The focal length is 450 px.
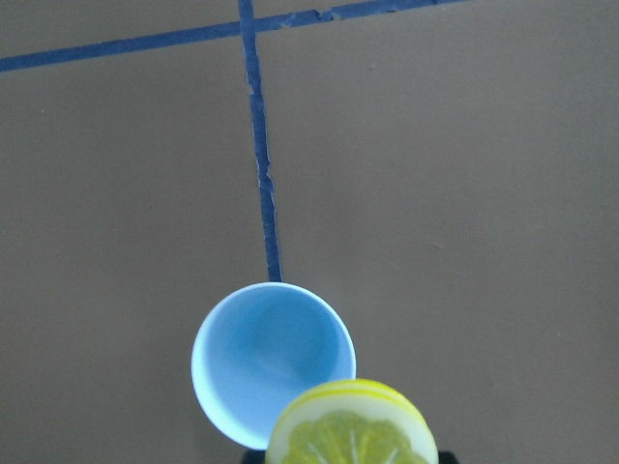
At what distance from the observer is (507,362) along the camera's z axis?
284mm

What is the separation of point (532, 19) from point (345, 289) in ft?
0.71

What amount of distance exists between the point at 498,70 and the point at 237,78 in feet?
0.57

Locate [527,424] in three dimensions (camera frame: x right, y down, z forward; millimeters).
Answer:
(137, 123, 281)

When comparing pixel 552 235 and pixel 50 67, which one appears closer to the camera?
pixel 552 235

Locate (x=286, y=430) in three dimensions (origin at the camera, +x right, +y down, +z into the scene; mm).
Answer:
(-7, 59, 131)

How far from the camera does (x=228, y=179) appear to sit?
302 millimetres

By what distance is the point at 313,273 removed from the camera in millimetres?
295

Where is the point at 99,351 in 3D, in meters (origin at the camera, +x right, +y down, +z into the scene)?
(-0.143, 0.082, 0.303)

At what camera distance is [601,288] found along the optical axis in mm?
283

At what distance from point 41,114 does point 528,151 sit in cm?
33.3

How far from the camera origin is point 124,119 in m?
0.31

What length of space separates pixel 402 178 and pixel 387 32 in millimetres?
99

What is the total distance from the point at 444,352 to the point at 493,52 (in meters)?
0.20

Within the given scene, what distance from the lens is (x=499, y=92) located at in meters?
0.29

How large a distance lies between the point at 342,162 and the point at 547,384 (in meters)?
0.19

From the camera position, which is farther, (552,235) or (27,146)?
(27,146)

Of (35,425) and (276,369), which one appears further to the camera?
(35,425)

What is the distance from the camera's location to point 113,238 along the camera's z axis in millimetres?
306

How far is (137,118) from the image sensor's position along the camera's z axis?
309mm

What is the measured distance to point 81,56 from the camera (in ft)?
1.03
